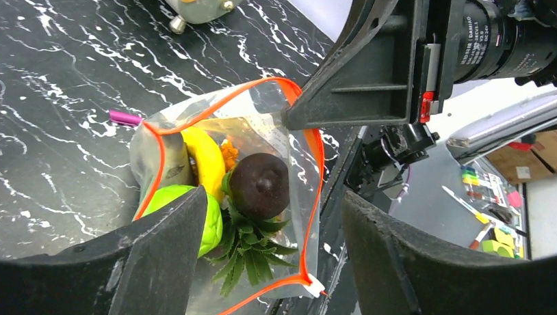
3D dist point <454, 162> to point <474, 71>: 668 mm
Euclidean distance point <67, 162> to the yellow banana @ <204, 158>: 244 mm
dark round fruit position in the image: <259, 186>
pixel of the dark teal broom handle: can't see any dark teal broom handle
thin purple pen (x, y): <124, 117>
